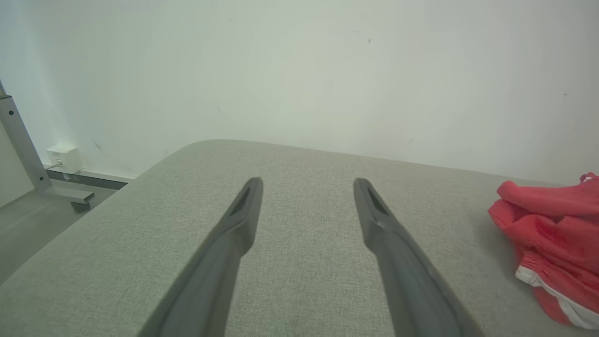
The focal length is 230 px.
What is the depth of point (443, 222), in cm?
30.9
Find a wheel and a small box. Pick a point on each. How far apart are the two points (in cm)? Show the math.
Wheel: at (80, 207), depth ≈ 72.2 cm
Small box: at (63, 153), depth ≈ 76.3 cm
Gap in the image plane ≈ 21.4 cm
Depth gap = 76.3 - 72.2 = 4.1 cm
Straight-line distance = √(gap in the image plane² + depth gap²) = √(21.4² + 4.1²) = 21.8 cm
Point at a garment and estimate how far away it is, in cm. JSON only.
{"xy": [545, 216], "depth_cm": 22.4}
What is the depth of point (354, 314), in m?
0.202
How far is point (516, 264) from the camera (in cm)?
25.3
